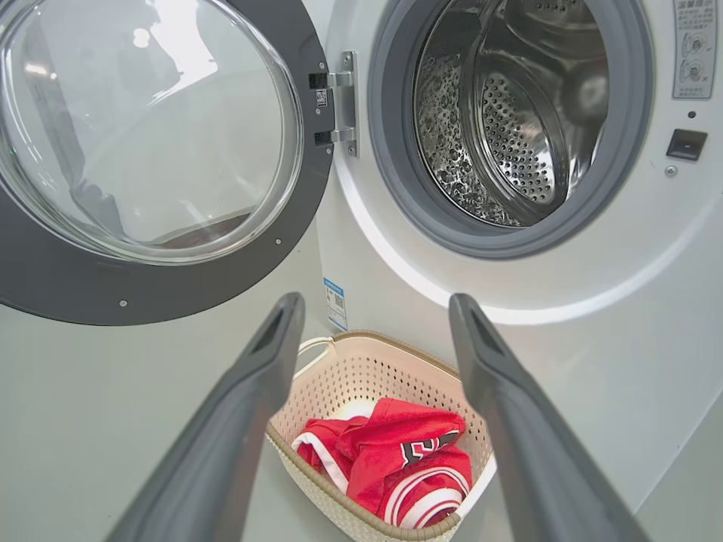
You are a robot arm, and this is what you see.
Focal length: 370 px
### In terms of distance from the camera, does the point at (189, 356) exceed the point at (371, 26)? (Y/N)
Y

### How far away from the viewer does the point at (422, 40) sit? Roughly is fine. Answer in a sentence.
The depth is 48 centimeters.

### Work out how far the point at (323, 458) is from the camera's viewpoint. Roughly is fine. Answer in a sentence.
It's about 47 centimeters away.

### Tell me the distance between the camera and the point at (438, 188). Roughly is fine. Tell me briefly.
About 56 centimeters from the camera.

